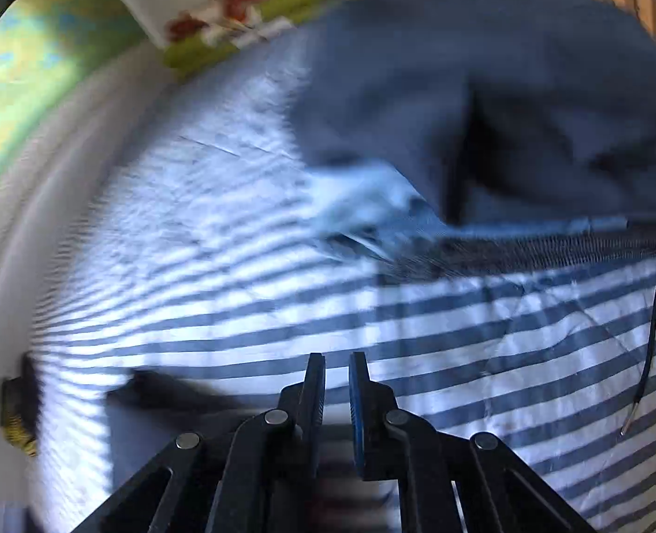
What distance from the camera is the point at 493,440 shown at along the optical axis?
0.058 meters

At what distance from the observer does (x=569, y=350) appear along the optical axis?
0.107m

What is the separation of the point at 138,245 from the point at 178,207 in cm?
7.7

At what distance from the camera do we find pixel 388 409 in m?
0.079

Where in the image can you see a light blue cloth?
[372,206]

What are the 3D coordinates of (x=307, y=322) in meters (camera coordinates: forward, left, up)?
(0.175, 0.013, -0.034)

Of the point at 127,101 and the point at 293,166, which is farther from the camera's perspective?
the point at 127,101

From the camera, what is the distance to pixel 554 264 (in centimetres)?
13.0

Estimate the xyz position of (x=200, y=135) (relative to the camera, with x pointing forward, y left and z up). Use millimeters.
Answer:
(402, 205, 213)

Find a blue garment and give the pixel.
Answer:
(497, 103)

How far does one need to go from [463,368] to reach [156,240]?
1.071 ft

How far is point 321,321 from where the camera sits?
17.1 centimetres

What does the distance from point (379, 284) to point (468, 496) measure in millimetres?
129

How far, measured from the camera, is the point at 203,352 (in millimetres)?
194

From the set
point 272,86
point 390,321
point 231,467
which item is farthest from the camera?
point 272,86

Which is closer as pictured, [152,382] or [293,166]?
[152,382]

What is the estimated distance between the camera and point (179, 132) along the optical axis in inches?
18.39

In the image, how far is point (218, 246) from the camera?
0.792ft

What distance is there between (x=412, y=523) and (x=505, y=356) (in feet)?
0.369
